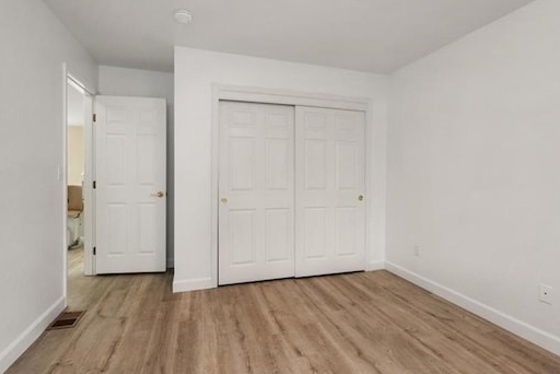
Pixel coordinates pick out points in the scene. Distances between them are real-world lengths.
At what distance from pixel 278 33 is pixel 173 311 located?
2.59 metres

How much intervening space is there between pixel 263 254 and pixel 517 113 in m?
2.56

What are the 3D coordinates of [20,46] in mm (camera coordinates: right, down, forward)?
(-1683, -912, 1644)

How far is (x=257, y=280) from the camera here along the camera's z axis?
118 inches

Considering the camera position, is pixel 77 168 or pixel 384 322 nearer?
pixel 384 322

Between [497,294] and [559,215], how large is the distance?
2.56 feet

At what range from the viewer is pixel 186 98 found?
2.62m

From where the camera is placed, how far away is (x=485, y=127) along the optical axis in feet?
7.47

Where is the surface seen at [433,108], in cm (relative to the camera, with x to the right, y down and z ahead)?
(156, -80, 274)

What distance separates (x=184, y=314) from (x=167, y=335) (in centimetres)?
29

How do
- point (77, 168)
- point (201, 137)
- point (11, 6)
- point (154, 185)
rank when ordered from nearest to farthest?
point (11, 6)
point (201, 137)
point (154, 185)
point (77, 168)

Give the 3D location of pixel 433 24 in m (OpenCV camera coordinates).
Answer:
(1.28, -1.36, 2.20)

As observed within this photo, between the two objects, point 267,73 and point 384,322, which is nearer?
point 384,322

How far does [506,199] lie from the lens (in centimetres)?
216

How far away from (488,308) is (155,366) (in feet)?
8.29

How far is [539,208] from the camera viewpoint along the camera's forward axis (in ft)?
6.45

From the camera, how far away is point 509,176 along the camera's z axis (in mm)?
2131

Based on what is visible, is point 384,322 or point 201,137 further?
point 201,137

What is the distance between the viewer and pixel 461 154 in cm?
249

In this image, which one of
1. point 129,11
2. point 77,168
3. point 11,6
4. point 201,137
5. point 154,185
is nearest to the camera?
point 11,6

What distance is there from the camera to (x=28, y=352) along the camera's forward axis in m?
1.79

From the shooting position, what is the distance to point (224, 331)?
81.5 inches

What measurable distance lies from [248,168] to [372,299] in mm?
1766
